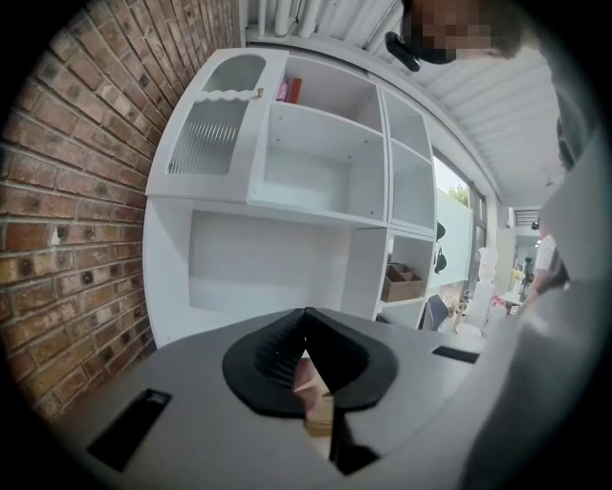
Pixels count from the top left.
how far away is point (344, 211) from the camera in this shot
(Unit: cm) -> 64.8
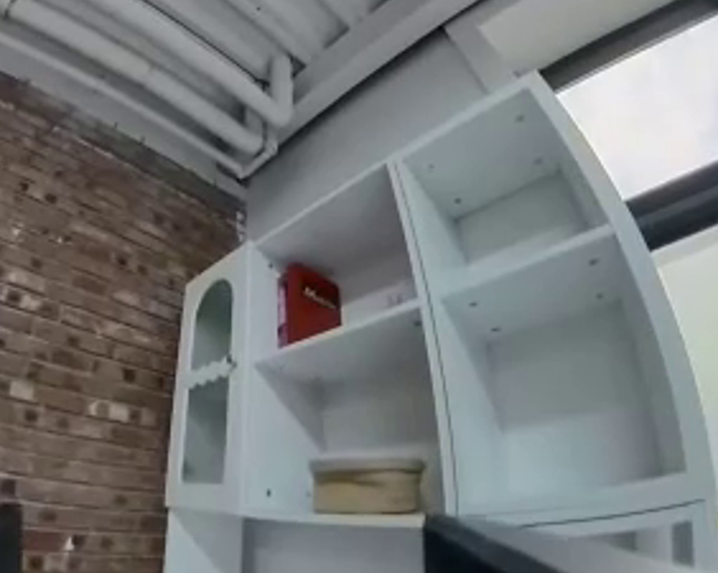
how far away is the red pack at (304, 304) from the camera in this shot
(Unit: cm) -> 92.0
